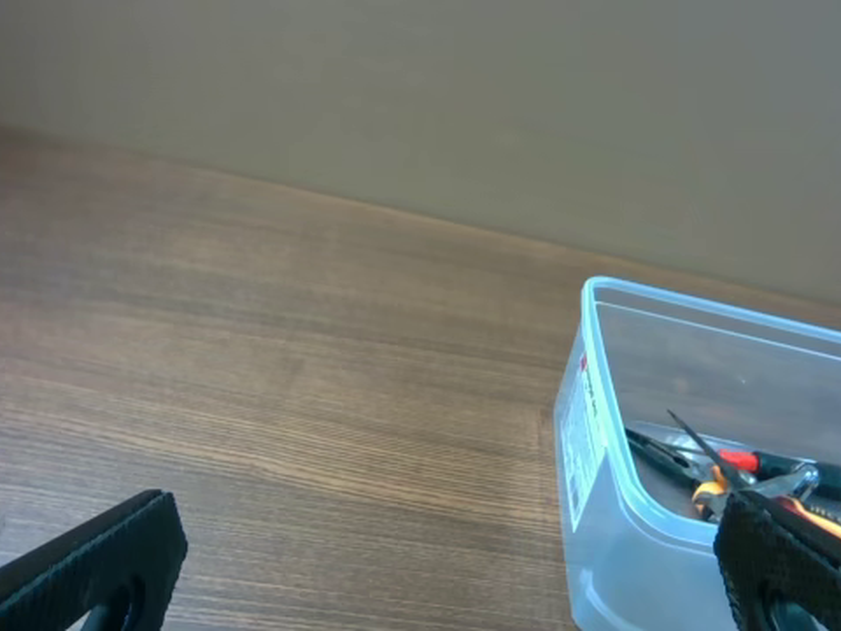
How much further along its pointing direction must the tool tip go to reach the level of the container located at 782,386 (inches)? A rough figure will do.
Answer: 9 inches
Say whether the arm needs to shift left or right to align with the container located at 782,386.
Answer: right
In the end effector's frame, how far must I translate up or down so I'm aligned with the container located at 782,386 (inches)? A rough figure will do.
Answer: down by 5 inches
